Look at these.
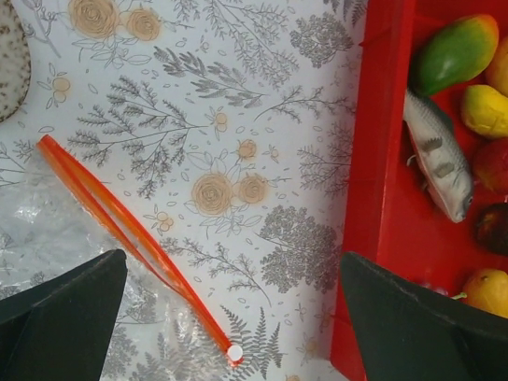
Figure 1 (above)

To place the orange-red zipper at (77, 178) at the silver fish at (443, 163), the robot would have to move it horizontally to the right in the image.
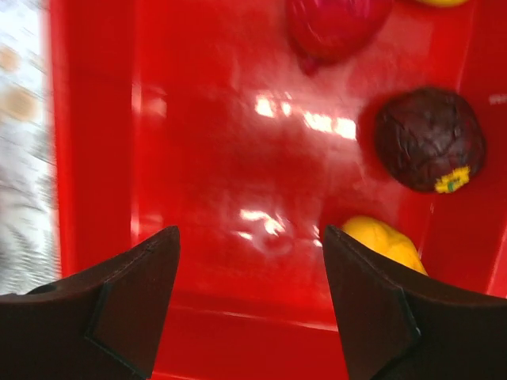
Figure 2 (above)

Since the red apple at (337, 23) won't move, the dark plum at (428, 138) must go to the left in the image to meet it.
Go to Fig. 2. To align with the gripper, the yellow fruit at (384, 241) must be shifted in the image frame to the left.
